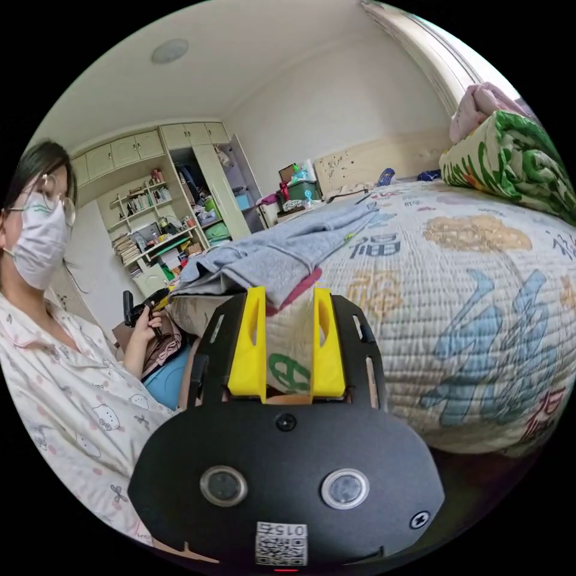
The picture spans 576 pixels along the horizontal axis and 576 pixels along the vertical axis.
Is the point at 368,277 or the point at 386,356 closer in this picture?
the point at 386,356

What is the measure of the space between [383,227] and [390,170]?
3.100 metres

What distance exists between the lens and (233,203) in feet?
12.959

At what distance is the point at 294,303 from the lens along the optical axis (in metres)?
0.312

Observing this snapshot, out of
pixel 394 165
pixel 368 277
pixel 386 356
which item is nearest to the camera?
pixel 386 356

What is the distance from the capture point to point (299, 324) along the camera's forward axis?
0.953 feet

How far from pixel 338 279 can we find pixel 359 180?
3.465 m

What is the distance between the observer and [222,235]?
391.6cm

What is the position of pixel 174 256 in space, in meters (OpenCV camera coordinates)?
(-2.559, -0.865, 3.393)

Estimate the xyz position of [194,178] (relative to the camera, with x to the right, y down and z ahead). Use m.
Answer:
(-2.258, -2.855, 3.293)

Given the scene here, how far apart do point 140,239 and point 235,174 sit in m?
2.961

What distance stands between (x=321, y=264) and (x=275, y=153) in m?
4.356

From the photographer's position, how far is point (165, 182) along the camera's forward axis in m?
3.041

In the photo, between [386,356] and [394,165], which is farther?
[394,165]

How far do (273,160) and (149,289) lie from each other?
13.171ft

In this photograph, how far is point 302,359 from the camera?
0.280 meters

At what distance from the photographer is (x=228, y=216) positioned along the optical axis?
152.41 inches

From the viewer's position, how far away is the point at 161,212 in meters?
3.247

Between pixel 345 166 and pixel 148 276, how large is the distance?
14.676 ft

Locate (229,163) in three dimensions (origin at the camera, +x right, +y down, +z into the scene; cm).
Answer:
(-152.7, -356.6, 371.8)

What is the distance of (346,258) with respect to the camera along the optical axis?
0.356m

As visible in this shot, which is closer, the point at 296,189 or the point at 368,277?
the point at 368,277

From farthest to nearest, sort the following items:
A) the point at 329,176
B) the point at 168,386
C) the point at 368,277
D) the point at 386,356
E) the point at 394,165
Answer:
the point at 329,176, the point at 394,165, the point at 168,386, the point at 368,277, the point at 386,356
